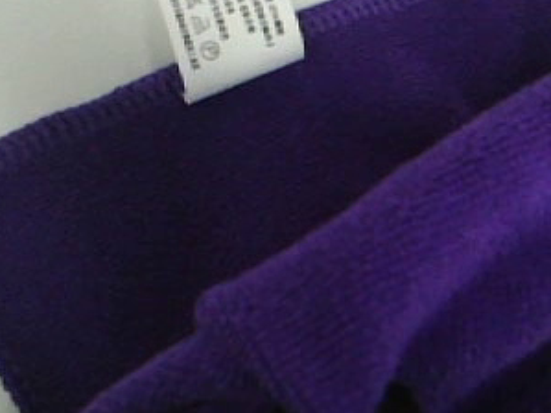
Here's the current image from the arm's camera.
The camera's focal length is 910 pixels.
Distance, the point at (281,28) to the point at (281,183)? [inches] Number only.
1.3
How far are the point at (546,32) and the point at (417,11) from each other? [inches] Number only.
1.2
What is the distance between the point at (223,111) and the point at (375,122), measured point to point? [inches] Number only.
1.3
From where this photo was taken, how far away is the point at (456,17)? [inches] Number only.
7.9
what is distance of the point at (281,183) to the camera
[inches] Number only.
7.4
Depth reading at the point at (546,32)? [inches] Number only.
7.9
